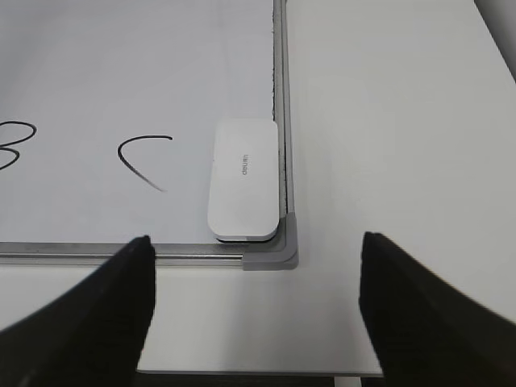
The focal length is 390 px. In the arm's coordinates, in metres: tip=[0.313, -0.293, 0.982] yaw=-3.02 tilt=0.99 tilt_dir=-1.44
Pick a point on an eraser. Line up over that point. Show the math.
Eraser: at (243, 179)
Spot straight below the gripper: (253, 361)
Offset right in the image: about -0.007 m
Offset up in the image: about 0.146 m
Image right, in the arm's axes = (cos(yaw), sin(yaw)) = (cos(-3.02), sin(-3.02)) = (-0.993, -0.121)
Image up, in the arm's axes = (-sin(yaw), cos(yaw)) = (0.121, -0.993)
Move = offset right * image right + offset up * image up = -0.007 * (-0.993, -0.121) + 0.146 * (0.121, -0.993) = (0.025, -0.144) m
New position = tip + move = (0.313, -0.293) + (0.025, -0.144) = (0.338, -0.437) m
Length of the move = sqrt(0.025^2 + (-0.144)^2) = 0.146 m
Already lined up (within 0.02 m)? 0.146 >= 0.02, so no
